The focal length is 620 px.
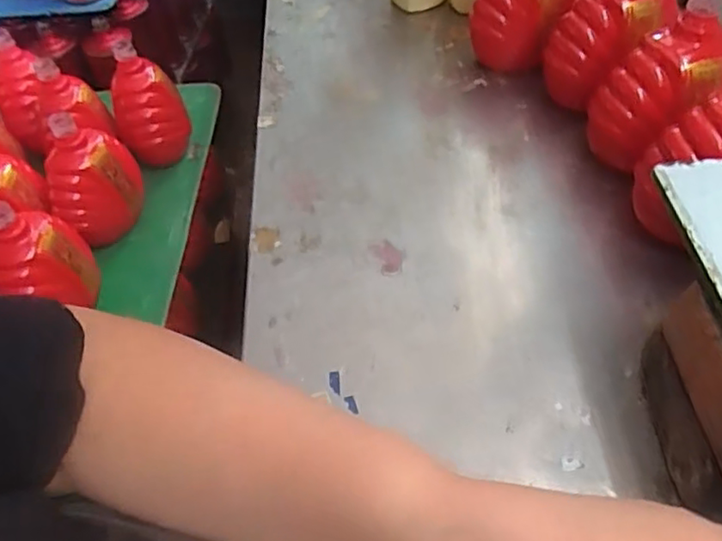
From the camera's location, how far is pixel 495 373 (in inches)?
18.73

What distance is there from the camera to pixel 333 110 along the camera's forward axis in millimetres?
706

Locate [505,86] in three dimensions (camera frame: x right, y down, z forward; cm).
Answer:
(16.9, -21.5, 71.7)

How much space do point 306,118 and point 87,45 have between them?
57.6 cm

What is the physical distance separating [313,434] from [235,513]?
5.4 cm

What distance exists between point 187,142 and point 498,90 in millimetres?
456

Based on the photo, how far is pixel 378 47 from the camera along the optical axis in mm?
798

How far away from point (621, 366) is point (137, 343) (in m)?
0.350

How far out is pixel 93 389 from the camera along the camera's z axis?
285 mm

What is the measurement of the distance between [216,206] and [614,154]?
0.680m

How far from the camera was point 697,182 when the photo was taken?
41.3 cm

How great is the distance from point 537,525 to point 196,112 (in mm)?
902

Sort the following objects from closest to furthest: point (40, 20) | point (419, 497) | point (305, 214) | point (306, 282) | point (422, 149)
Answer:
1. point (419, 497)
2. point (306, 282)
3. point (305, 214)
4. point (422, 149)
5. point (40, 20)

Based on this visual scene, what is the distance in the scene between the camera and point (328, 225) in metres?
0.578

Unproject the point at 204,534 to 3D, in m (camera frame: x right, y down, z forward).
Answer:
(-0.072, 0.121, 0.282)

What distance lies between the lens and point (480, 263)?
1.781 ft

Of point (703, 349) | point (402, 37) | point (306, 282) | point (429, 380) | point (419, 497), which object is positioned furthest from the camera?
point (402, 37)

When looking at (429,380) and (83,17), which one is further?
(83,17)

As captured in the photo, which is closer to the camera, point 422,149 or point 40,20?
point 422,149

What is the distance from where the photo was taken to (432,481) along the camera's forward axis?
224 mm

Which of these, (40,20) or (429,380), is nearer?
(429,380)

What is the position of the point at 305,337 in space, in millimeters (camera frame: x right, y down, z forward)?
(-44, 54, 489)

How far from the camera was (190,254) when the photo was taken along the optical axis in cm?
94.3
